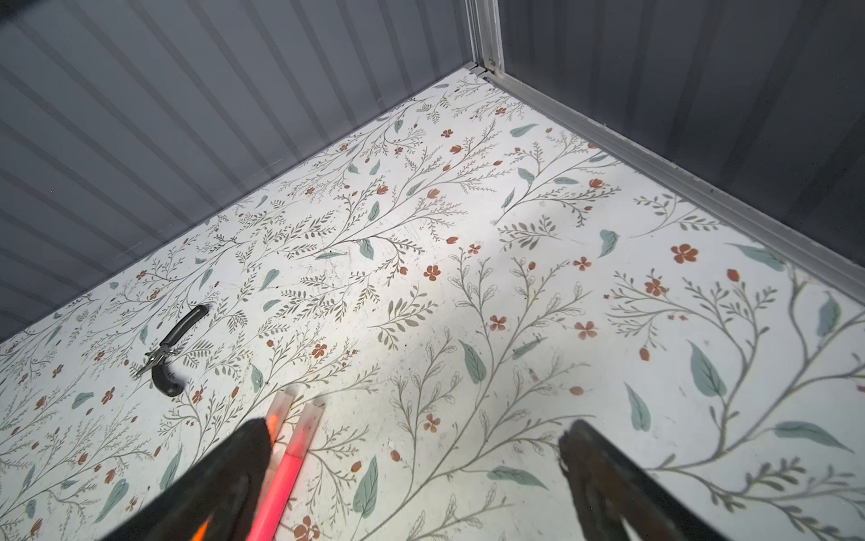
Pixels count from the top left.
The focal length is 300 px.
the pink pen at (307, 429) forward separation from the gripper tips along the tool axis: 98 millimeters.
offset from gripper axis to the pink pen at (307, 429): 84 millimeters left and 128 millimeters down.
